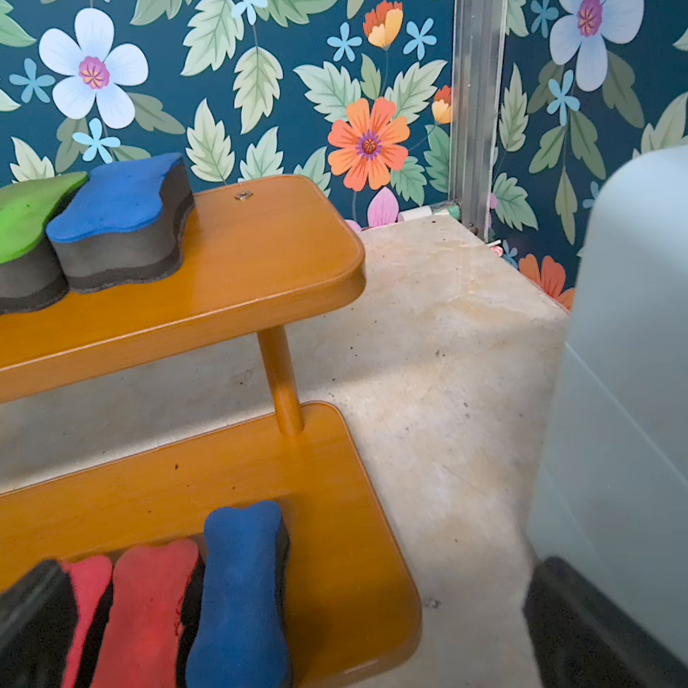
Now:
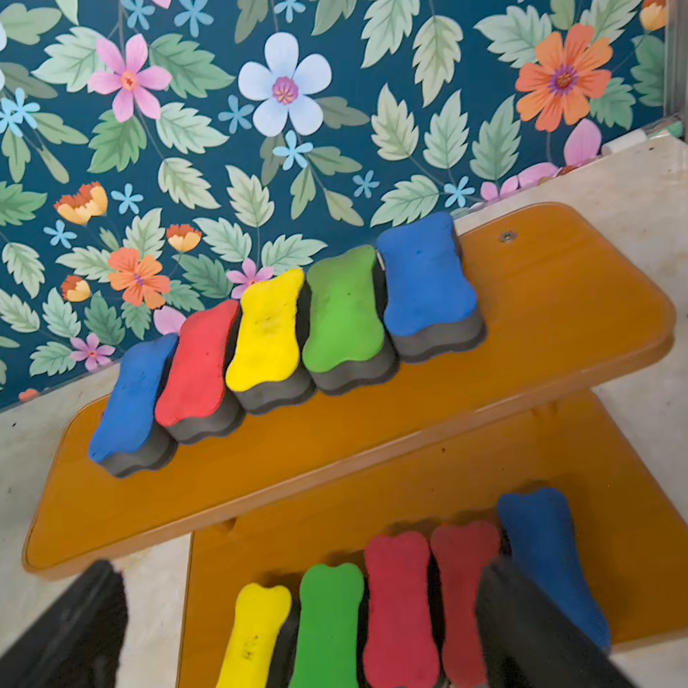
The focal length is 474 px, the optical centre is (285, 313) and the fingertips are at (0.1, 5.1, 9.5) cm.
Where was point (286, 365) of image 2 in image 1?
out of view
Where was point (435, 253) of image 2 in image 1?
[144, 177]
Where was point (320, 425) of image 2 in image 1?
out of view
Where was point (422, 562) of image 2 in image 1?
[95, 593]
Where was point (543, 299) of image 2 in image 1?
[251, 244]
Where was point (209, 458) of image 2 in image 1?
out of view
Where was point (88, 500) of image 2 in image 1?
out of view
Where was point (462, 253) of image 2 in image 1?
[194, 201]
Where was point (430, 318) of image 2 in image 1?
[100, 225]
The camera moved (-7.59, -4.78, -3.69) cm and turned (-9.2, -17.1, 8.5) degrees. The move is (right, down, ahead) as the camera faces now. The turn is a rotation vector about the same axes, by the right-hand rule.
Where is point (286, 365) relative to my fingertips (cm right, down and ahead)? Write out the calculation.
In image 1: out of view, so can't triangulate
Depth ~ 20.7 cm
Right of the camera ~ 0.0 cm
Down from the camera ~ 2.1 cm
Offset = (right, down, depth) - fingertips = (0.0, 2.1, 20.7) - (0.1, 5.1, 9.5) = (-0.1, -3.0, 11.2) cm
Would closing now pinch that exact spot? no
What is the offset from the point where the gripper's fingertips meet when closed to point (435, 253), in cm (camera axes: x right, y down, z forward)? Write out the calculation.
In image 1: (144, 177)
Lens distortion: small
With the camera's turn undone = (144, 177) rotated by (9.2, 17.1, -8.5) degrees = (261, 111)
Parallax in x = 261 - 435 = -174 px
Pixels from centre = 261 - 285 = -24 px
Depth = (focal length * move right - pixels from centre * move ahead) / parallax = (474 * (-7.59) - (-24) * (-3.69)) / (-174) = (-3597.66 - 88.56) / (-174) = -3686.22 / (-174) = 21.2 cm
Right of the camera ~ 6.7 cm
Down from the camera ~ -2.5 cm
Offset = (right, down, depth) - fingertips = (6.7, -2.5, 21.2) - (0.1, 5.1, 9.5) = (6.6, -7.6, 11.7) cm
Would closing now pinch that exact spot? no
